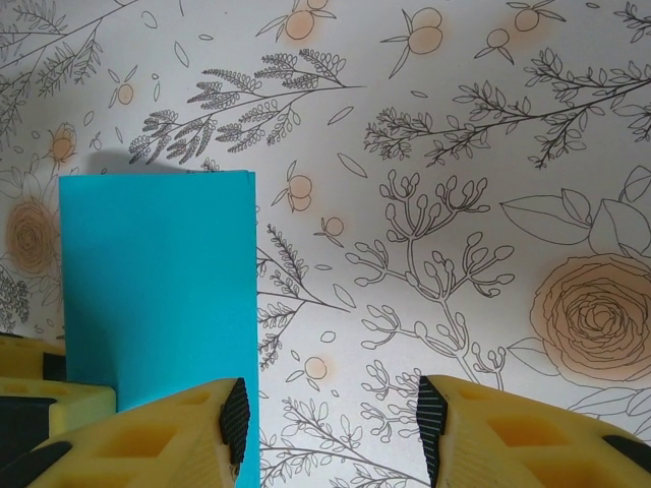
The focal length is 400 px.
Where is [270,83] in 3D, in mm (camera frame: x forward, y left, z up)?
(153, 23, 62)

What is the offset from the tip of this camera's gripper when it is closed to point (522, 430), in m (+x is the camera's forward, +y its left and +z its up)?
(-0.021, -0.034, 0.001)

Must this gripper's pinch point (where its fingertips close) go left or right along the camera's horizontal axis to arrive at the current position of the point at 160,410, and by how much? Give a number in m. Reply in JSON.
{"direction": "left", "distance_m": 0.032}

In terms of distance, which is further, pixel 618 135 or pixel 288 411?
pixel 288 411

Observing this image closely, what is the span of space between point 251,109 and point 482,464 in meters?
0.141

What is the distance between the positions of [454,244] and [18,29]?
0.795 ft

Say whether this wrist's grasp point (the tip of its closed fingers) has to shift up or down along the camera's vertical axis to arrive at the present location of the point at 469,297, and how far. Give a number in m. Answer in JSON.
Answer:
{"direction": "up", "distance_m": 0.018}

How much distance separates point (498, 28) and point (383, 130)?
4.7 cm

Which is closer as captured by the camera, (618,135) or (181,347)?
(618,135)

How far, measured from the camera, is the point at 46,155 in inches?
7.96

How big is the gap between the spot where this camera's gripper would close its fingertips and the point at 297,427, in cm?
7.5

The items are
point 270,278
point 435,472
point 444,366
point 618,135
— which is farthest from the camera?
point 270,278

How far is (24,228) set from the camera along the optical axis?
0.212 metres

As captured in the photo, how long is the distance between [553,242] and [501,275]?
0.71 inches

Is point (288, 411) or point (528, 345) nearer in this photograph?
point (528, 345)

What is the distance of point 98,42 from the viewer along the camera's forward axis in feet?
0.607

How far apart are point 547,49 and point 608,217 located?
0.053 m

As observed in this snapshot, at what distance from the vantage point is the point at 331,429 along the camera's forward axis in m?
0.152

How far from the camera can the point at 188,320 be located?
16.6 cm

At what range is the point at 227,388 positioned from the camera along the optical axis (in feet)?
0.269

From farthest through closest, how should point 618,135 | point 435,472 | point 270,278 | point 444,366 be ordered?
point 270,278, point 444,366, point 618,135, point 435,472

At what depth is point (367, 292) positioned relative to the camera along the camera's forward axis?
0.143 m

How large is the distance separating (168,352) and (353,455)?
87 millimetres

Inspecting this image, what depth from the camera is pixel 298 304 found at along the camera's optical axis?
15.4cm

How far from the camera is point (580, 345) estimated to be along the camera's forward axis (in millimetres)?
120

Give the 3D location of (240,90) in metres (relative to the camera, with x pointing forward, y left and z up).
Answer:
(0.158, 0.035, 0.061)

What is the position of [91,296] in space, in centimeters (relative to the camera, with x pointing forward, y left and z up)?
(17.2, 10.4, -2.3)
